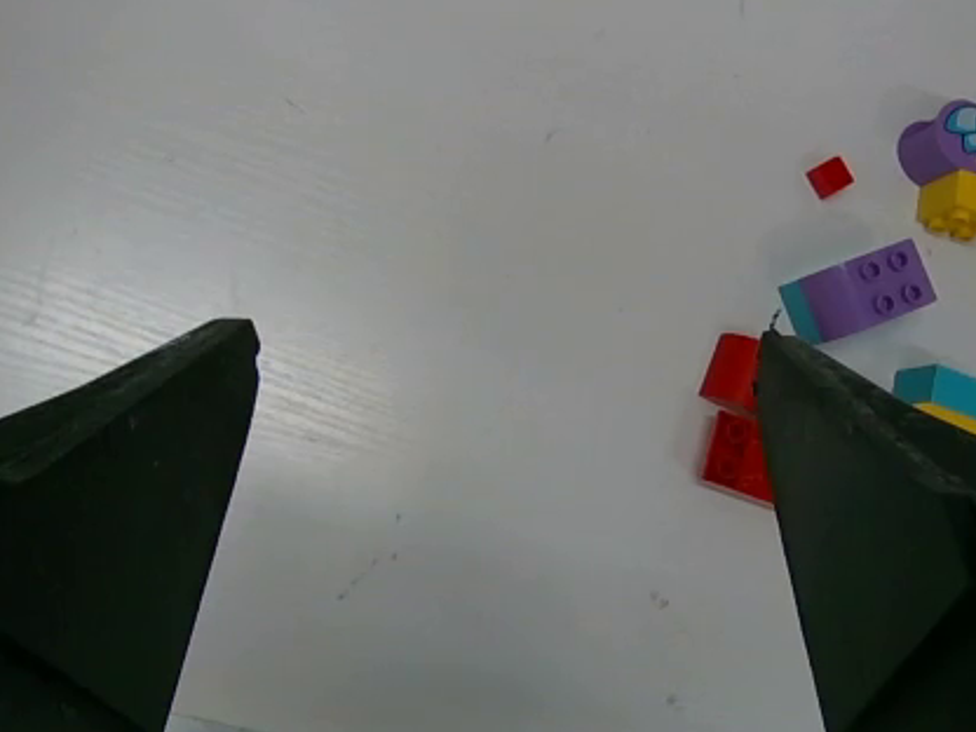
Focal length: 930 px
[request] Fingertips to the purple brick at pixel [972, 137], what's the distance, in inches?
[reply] Around 15.0 in, I'd say.
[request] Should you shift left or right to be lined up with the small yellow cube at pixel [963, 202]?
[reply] Right.
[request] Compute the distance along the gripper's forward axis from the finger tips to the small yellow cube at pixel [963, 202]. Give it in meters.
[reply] Looks like 0.217 m.
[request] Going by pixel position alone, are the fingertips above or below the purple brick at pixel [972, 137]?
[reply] The fingertips appear below the purple brick at pixel [972, 137] in the 2D image.
